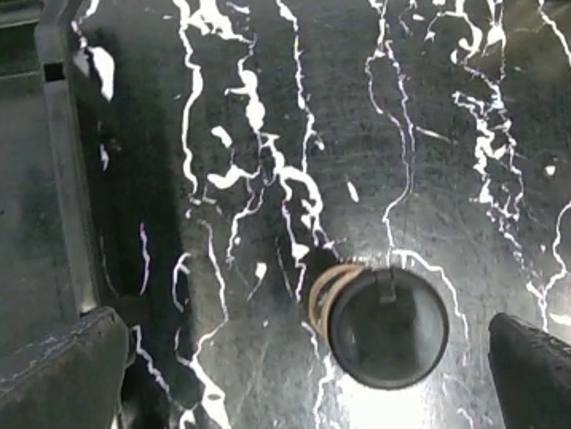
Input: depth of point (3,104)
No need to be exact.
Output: 30 centimeters
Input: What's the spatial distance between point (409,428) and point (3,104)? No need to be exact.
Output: 25 centimeters
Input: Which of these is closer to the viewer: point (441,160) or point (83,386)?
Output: point (83,386)
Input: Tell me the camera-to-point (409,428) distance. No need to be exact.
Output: 30 centimeters
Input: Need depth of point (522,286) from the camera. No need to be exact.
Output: 31 centimeters
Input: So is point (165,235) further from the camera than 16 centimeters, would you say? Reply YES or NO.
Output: YES
